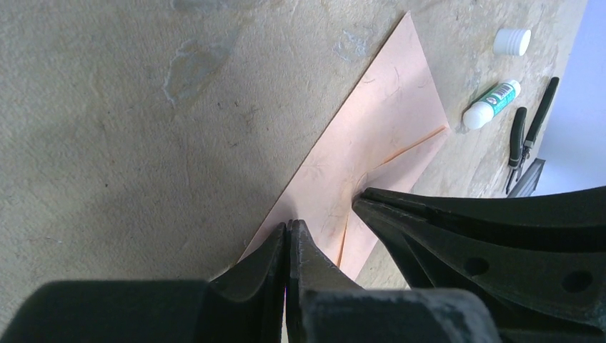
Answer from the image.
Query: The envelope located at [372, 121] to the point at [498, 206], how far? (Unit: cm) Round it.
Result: 7
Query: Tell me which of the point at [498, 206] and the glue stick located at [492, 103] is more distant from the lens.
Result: glue stick located at [492, 103]
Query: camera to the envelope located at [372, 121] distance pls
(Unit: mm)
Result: 171
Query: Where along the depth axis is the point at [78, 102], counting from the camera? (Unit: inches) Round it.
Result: 3
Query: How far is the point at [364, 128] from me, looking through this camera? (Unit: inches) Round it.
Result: 7
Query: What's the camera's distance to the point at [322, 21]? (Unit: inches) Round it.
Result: 5
